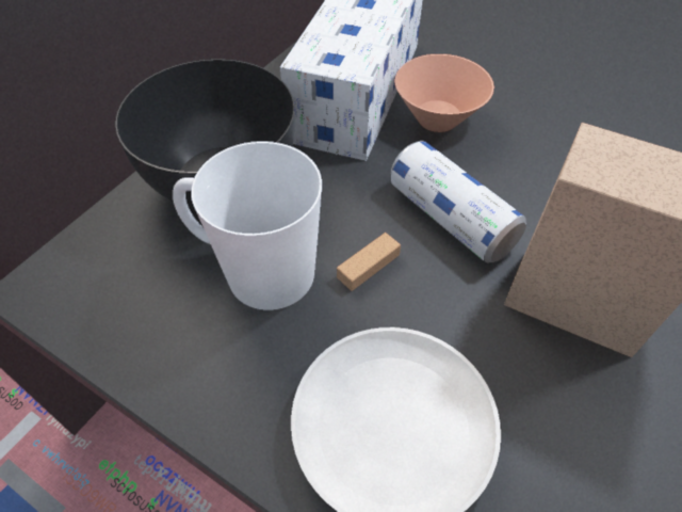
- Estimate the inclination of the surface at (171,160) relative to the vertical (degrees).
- ~43°
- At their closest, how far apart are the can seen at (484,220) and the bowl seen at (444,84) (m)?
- ~0.040 m
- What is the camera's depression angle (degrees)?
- ~53°
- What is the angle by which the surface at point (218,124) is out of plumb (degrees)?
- ~36°
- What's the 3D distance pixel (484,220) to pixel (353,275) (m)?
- ~0.125 m
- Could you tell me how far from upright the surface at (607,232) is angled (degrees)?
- ~0°
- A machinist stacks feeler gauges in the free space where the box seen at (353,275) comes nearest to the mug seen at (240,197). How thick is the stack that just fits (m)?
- ~0.019 m
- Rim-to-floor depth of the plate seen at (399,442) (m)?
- ~0.015 m
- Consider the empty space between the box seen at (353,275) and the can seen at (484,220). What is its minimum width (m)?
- ~0.046 m
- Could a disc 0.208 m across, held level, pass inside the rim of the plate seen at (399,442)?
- Nope
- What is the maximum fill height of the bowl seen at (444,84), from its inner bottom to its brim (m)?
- ~0.043 m
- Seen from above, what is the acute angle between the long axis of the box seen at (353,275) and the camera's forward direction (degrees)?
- ~48°
